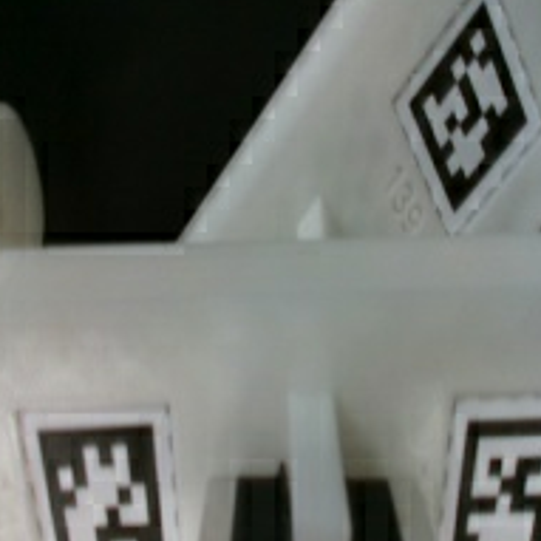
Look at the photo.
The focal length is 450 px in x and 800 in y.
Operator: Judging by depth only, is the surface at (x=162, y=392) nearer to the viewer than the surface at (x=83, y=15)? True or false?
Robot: True.
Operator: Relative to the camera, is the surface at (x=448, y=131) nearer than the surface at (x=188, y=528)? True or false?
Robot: False.
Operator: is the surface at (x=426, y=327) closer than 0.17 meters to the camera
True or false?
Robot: True.
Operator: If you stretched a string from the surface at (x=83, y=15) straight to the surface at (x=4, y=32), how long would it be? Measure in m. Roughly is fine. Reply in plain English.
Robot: The straight-line distance between the surface at (x=83, y=15) and the surface at (x=4, y=32) is 0.02 meters.
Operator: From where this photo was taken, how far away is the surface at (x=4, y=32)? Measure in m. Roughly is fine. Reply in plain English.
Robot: The z-distance from the camera to the surface at (x=4, y=32) is 0.11 meters.
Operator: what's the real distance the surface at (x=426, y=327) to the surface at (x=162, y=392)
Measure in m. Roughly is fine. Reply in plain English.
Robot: The straight-line distance between the surface at (x=426, y=327) and the surface at (x=162, y=392) is 0.04 meters.
